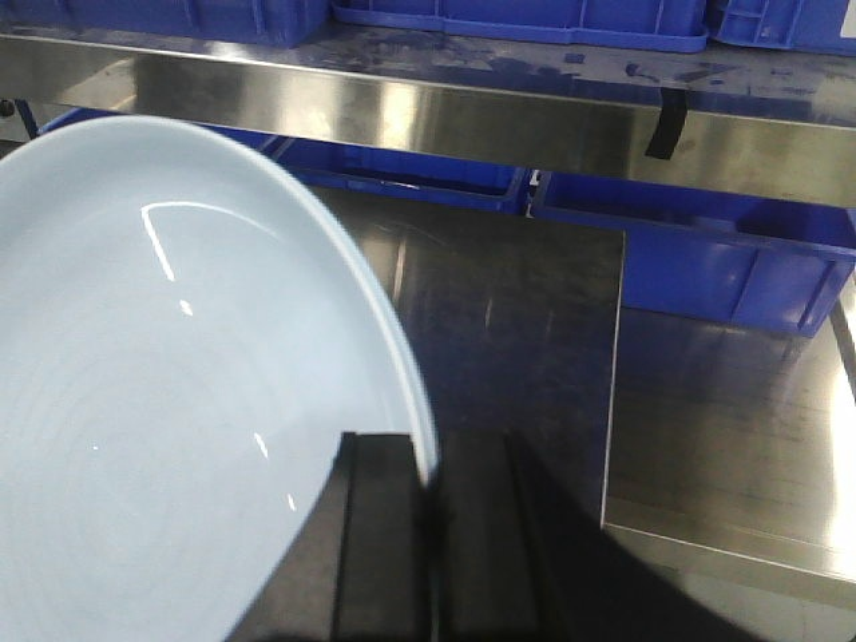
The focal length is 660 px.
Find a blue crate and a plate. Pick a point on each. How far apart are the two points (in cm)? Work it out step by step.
Blue crate: at (664, 26), depth ≈ 61.0 cm
Plate: at (201, 331), depth ≈ 16.6 cm
Difference in the image plane ≈ 37.3 cm
Depth difference = 61.0 - 16.6 = 44.4 cm
Total distance = sqrt(difference in the image plane^2 + depth difference^2) = sqrt(37.3^2 + 44.4^2) = 58.0 cm
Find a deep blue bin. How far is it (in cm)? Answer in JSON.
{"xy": [450, 181], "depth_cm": 130.4}
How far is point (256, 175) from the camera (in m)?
0.14
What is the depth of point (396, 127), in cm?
53.2
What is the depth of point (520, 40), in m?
0.63
